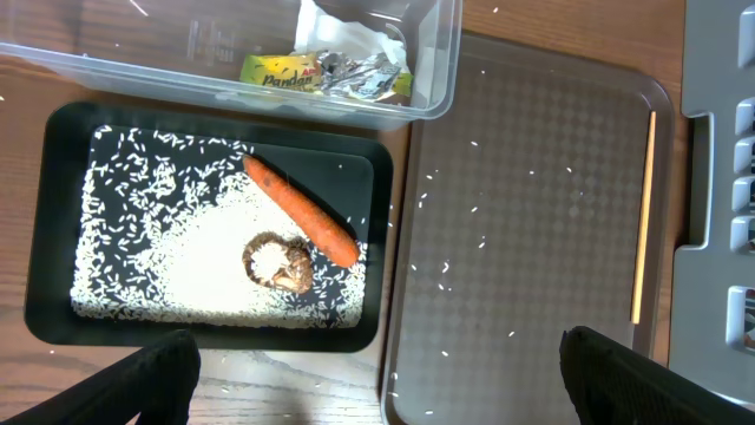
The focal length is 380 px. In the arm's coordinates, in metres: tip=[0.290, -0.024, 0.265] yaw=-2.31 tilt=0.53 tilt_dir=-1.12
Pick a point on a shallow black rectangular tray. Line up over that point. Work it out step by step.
Shallow black rectangular tray: pixel (41, 213)
Spot straight below the gripper: (318, 256)
Gap right in the image ≈ -0.221 m
Gap up in the image ≈ 0.036 m
Image right, in the arm's axes = (cos(yaw), sin(yaw)) = (cos(-2.31), sin(-2.31)) = (-0.674, -0.739)
Image up, in the arm's axes = (-sin(yaw), cos(yaw)) = (0.739, -0.674)
Move = gap right · image right + gap up · image up = -0.221 · (-0.674, -0.739) + 0.036 · (0.739, -0.674) = (0.176, 0.139) m
New position = tip + move = (0.290, -0.024) + (0.176, 0.139) = (0.466, 0.115) m
Length of the move = √(0.176² + 0.139²) = 0.224 m
Lined up before moving (within 0.02 m)? 0.224 ≥ 0.02, so no
